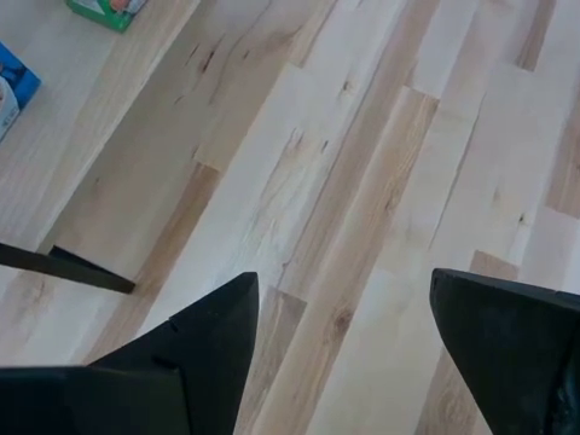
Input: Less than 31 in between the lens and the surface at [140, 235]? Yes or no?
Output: Yes.
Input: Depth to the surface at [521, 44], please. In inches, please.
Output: 17.7 in.
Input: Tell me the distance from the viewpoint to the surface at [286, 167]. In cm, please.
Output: 41.0 cm.
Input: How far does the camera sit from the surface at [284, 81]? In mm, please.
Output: 438 mm.
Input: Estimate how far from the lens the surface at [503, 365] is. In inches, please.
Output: 2.8 in.
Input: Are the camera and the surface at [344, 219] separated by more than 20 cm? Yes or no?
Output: Yes.
